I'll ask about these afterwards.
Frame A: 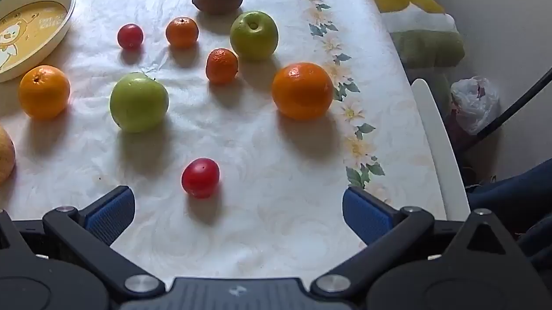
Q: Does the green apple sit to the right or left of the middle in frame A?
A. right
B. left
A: B. left
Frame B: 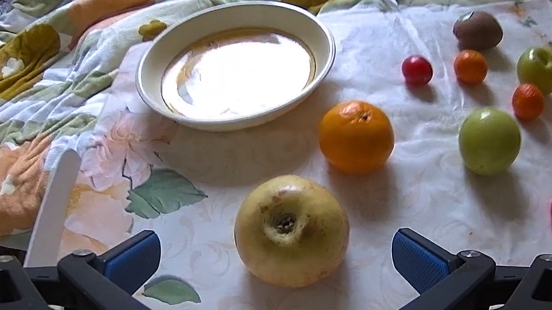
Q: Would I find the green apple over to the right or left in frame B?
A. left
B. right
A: B. right
